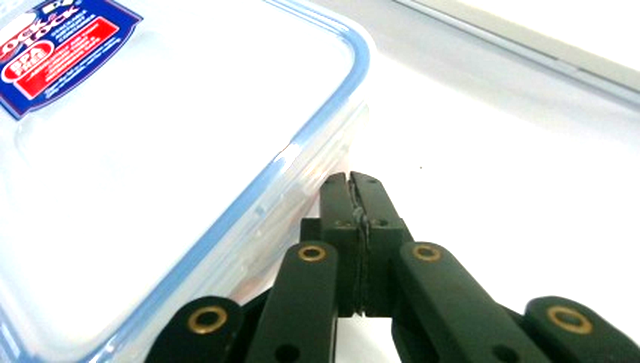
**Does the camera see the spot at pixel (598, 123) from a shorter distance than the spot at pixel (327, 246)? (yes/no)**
no

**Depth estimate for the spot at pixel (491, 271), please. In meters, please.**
0.127 metres

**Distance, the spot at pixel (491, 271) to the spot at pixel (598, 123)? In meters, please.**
0.087 metres

